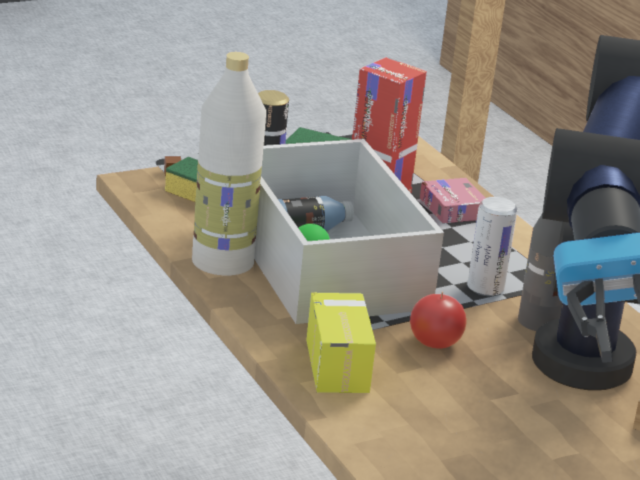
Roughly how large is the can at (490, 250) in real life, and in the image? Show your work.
Actual span ≈ 14.1 cm
Edge pixels: (484, 295), (499, 197)
Span in pixels = √((499 − 484)² + (295 − 197)²) = 99 px
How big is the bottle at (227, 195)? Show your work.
Actual span ≈ 31.7 cm
Edge pixels: (222, 274), (237, 52)
Span in pixels = √((237 − 222)² + (274 − 52)²) = 223 px
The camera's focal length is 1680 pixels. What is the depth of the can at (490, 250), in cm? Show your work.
Depth = focal length × actual span ÷ span in pixels = 1680 × 14.1 ÷ 99 = 239.3 cm
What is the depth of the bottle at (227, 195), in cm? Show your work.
Depth = focal length × actual span ÷ span in pixels = 1680 × 31.7 ÷ 223 = 238.8 cm
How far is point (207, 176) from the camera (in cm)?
227.9
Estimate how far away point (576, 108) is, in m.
4.317
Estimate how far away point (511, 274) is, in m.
2.415
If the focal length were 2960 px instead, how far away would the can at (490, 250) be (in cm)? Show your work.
Depth = focal length × actual span ÷ span in pixels = 2960 × 14.1 ÷ 99 = 421.6 cm
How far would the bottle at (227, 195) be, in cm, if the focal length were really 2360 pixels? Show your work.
Depth = focal length × actual span ÷ span in pixels = 2360 × 31.7 ÷ 223 = 335.5 cm
